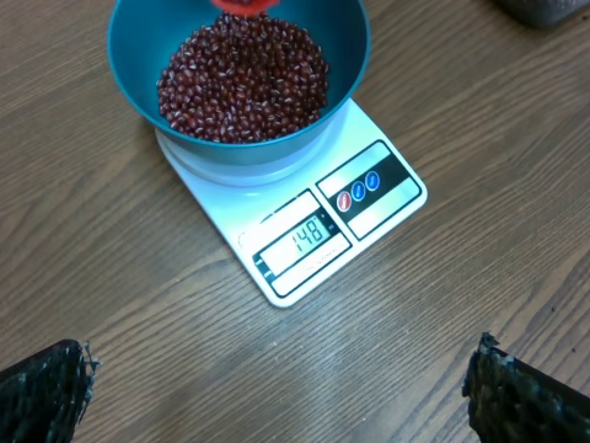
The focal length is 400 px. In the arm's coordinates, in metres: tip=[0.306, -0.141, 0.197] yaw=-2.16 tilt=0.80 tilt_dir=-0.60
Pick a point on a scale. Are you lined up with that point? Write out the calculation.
Scale: pixel (300, 209)
Spot straight below the gripper: (277, 365)
Offset right in the image ≈ 0.016 m
Offset up in the image ≈ 0.111 m
Image right, in the arm's axes = (cos(yaw), sin(yaw)) = (cos(-2.16), sin(-2.16)) = (-0.556, -0.831)
Image up, in the arm's axes = (-sin(yaw), cos(yaw)) = (0.831, -0.556)
Move = offset right × image right + offset up × image up = 0.016 × (-0.556, -0.831) + 0.111 × (0.831, -0.556) = (0.083, -0.075) m
Target = tip + move = (0.306, -0.141) + (0.083, -0.075) = (0.389, -0.216) m
Distance to move = √(0.083² + (-0.075)²) = 0.112 m
Lined up (within 0.02 m)? 0.112 ≥ 0.02, so no
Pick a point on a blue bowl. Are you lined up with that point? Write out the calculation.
Blue bowl: pixel (153, 23)
Spot straight below the gripper: (277, 365)
Offset right in the image ≈ -0.093 m
Offset up in the image ≈ 0.230 m
Image right, in the arm's axes = (cos(yaw), sin(yaw)) = (cos(-2.16), sin(-2.16)) = (-0.556, -0.831)
Image up, in the arm's axes = (-sin(yaw), cos(yaw)) = (0.831, -0.556)
Move = offset right × image right + offset up × image up = -0.093 × (-0.556, -0.831) + 0.230 × (0.831, -0.556) = (0.243, -0.051) m
Target = tip + move = (0.306, -0.141) + (0.243, -0.051) = (0.549, -0.192) m
Distance to move = √(0.243² + (-0.051)²) = 0.248 m
Lined up (within 0.02 m)? 0.248 ≥ 0.02, so no
